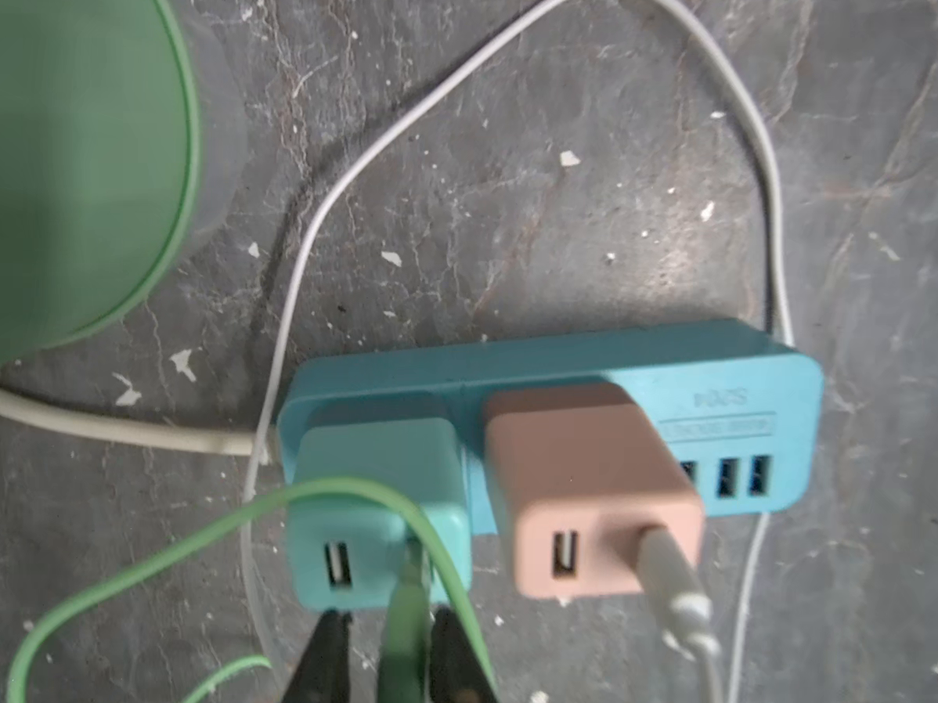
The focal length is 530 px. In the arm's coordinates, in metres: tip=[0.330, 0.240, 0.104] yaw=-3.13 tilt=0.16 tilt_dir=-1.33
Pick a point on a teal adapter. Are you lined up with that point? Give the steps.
Teal adapter: at (374, 455)
Going straight down, the gripper lands at: (402, 578)
Offset right in the image ≈ -0.008 m
Offset up in the image ≈ 0.012 m
Image right, in the arm's axes = (cos(yaw), sin(yaw)) = (cos(-3.13), sin(-3.13)) = (-1.000, -0.012)
Image up, in the arm's axes = (-sin(yaw), cos(yaw)) = (0.012, -1.000)
Move = offset right × image right + offset up × image up = -0.008 × (-1.000, -0.012) + 0.012 × (0.012, -1.000) = (0.008, -0.012) m
Goal = tip + move = (0.330, 0.240) + (0.008, -0.012) = (0.338, 0.228) m
Length of the move = √(0.008² + (-0.012)²) = 0.014 m
Lined up (within 0.02 m)? 0.014 < 0.02, so yes
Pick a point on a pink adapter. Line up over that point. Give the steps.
Pink adapter: at (583, 488)
Going straight down, the gripper lands at: (402, 578)
Offset right in the image ≈ 0.038 m
Offset up in the image ≈ 0.014 m
Image right, in the arm's axes = (cos(yaw), sin(yaw)) = (cos(-3.13), sin(-3.13)) = (-1.000, -0.012)
Image up, in the arm's axes = (-sin(yaw), cos(yaw)) = (0.012, -1.000)
Move = offset right × image right + offset up × image up = 0.038 × (-1.000, -0.012) + 0.014 × (0.012, -1.000) = (-0.038, -0.014) m
Goal = tip + move = (0.330, 0.240) + (-0.038, -0.014) = (0.292, 0.226) m
Length of the move = √((-0.038)² + (-0.014)²) = 0.040 m
Already lined up (within 0.02 m)? 0.040 ≥ 0.02, so no
